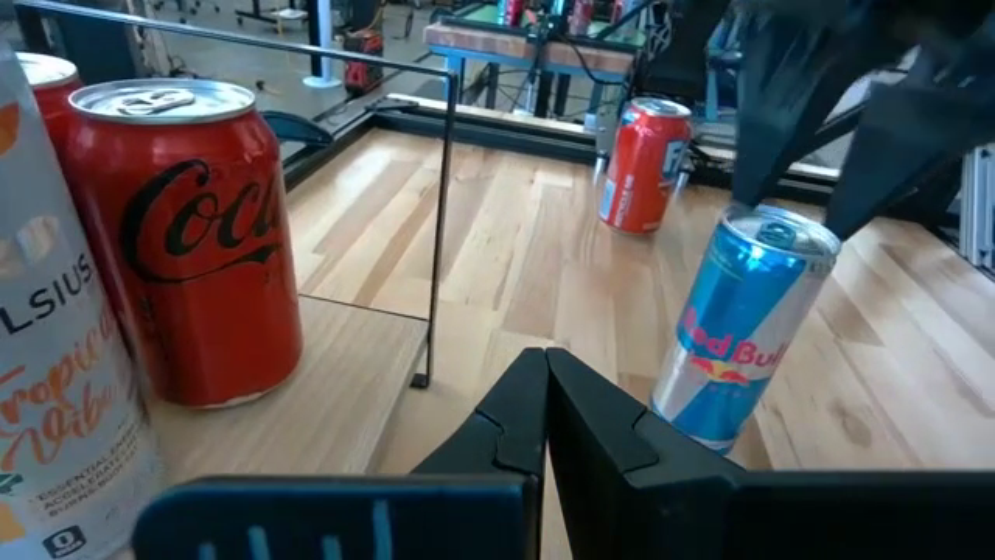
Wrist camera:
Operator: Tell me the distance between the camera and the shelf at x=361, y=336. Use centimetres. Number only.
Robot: 26.7
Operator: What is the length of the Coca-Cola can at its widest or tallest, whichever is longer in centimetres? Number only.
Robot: 12.6
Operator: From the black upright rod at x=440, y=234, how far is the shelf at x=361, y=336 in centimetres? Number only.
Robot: 7.1
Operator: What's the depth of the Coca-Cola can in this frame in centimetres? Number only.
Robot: 16.6
